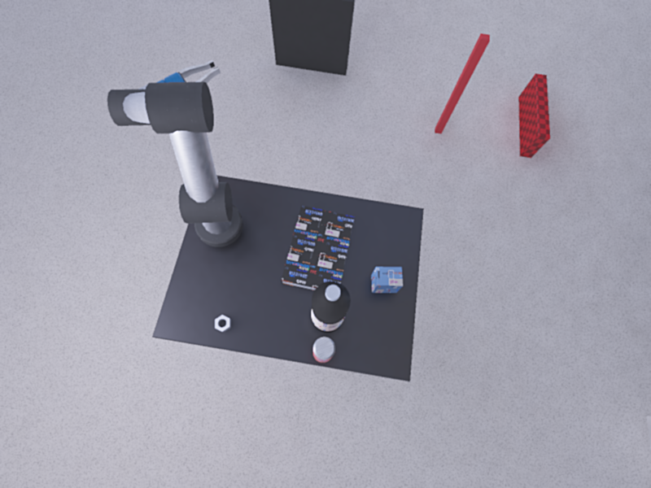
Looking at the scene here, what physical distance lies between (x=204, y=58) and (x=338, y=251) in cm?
196.3

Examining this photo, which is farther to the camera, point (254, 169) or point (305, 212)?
point (254, 169)

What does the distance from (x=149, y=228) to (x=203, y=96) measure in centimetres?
141.0

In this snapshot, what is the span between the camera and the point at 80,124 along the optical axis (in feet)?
7.25

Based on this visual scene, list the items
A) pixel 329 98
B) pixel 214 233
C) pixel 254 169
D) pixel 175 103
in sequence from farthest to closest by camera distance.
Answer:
pixel 329 98 → pixel 254 169 → pixel 214 233 → pixel 175 103

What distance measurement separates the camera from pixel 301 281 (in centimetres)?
107.1

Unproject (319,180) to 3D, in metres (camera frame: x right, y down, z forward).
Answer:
(-0.035, -0.357, 2.135)

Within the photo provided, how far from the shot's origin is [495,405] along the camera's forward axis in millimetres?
1755

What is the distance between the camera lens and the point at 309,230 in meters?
1.12

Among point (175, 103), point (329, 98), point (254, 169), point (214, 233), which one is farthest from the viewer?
point (329, 98)

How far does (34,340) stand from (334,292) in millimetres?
1759

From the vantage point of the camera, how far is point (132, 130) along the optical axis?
7.244 ft

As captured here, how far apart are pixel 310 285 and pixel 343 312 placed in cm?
24.9

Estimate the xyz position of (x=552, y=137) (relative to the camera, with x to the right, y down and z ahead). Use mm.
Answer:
(1381, -652, 2296)

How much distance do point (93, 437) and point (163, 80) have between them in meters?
1.53

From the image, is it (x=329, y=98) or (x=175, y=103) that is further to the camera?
(x=329, y=98)

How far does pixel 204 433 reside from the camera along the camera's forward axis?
1672mm

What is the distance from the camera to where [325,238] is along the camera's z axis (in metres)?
1.12

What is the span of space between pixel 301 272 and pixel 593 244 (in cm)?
182.0

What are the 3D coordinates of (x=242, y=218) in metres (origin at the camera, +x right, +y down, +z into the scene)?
(-0.256, -0.079, 1.156)

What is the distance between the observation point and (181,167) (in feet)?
2.94

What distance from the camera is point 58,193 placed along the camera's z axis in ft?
6.73

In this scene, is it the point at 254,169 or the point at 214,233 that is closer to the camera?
the point at 214,233
